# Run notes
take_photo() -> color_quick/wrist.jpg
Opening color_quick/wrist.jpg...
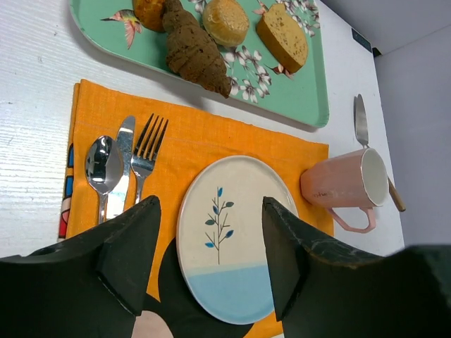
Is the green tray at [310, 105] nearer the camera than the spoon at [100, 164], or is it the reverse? spoon
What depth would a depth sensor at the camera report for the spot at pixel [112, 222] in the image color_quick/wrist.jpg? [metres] 0.104
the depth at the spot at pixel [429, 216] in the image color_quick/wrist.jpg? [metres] 0.692
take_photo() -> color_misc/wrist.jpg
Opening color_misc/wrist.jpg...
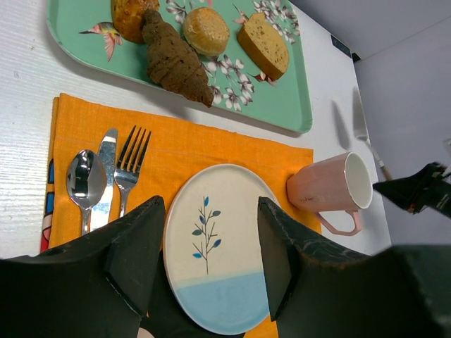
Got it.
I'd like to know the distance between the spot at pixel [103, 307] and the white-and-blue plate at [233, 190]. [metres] 0.309
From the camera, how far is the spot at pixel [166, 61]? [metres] 0.294
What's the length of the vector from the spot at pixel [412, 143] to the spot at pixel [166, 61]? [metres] 0.713
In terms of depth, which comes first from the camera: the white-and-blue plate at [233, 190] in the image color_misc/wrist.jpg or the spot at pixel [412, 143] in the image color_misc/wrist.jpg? white-and-blue plate at [233, 190] in the image color_misc/wrist.jpg
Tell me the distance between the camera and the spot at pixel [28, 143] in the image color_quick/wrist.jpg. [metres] 0.239
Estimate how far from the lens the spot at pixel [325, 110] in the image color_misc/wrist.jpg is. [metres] 0.620
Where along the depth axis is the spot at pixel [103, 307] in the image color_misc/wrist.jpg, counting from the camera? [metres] 0.072
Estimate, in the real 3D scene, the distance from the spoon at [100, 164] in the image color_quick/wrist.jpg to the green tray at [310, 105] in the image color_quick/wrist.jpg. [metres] 0.403
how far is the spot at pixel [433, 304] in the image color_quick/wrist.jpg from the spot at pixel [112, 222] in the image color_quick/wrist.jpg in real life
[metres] 0.097
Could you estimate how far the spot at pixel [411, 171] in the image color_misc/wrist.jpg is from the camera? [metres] 0.721
